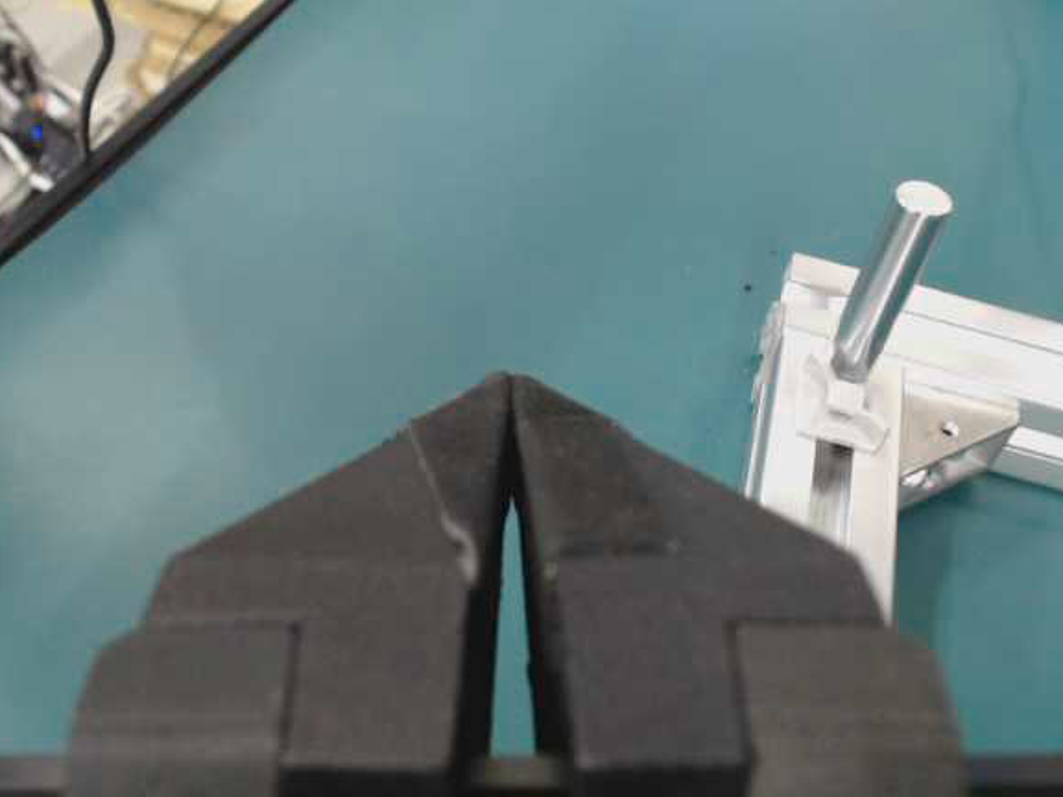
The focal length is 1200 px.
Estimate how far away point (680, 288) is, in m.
0.335
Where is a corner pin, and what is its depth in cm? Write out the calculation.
Position in the image: (894, 272)
Opposite edges: (863, 269), (911, 293)
Apparent size = sqrt((911 - 863)**2 + (293 - 269)**2) = 54 px
Physical size ~ 1.1 cm
Depth = focal length * physical size / apparent size = 1200 * 1.1 / 54 = 24.4 cm
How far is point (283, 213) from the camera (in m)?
0.336
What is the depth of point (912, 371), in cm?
28.7
